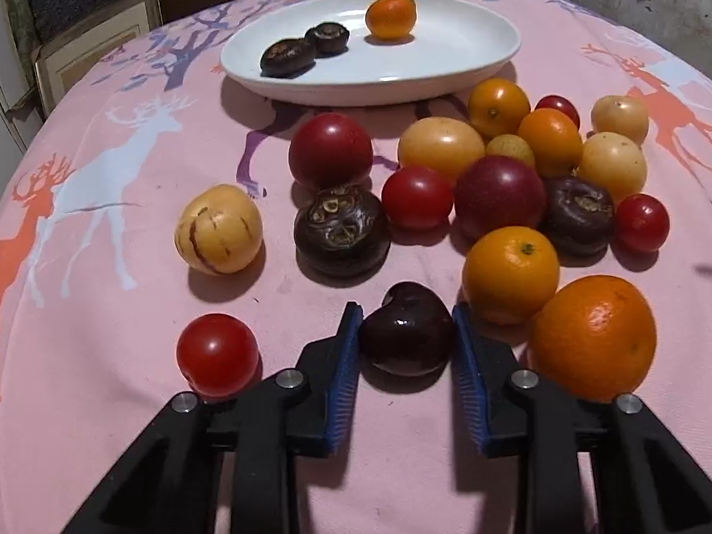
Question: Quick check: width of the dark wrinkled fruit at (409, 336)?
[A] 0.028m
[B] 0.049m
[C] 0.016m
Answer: A

